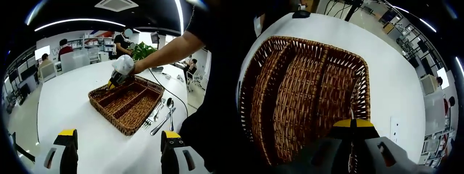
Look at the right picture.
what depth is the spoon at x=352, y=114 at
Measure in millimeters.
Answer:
138 mm
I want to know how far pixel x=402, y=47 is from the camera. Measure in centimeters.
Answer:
390.7 cm
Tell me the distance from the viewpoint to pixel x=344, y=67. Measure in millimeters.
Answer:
175 mm
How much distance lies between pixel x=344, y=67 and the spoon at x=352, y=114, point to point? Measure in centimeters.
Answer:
10.4 cm
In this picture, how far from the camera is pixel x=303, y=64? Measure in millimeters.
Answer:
133 mm
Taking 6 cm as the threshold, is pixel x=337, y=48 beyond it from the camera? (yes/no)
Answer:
Yes
